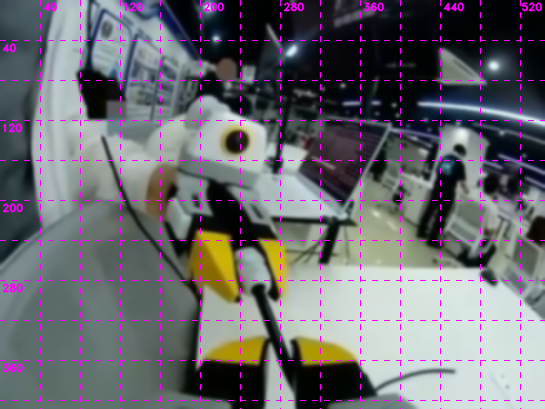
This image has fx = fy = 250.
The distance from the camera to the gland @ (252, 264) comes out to 14 cm.
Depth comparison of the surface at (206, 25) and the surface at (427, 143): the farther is the surface at (427, 143).
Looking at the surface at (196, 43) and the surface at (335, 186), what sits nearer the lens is the surface at (335, 186).
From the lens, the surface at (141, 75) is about 228 cm away.
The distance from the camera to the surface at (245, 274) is 14 cm.
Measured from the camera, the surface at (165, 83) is 313 cm away.
